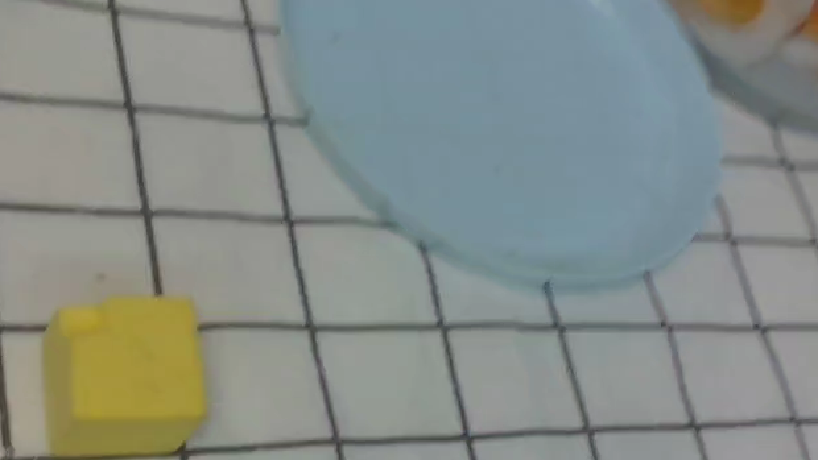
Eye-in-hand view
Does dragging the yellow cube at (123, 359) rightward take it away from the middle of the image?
No
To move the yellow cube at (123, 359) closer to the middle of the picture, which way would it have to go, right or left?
Right
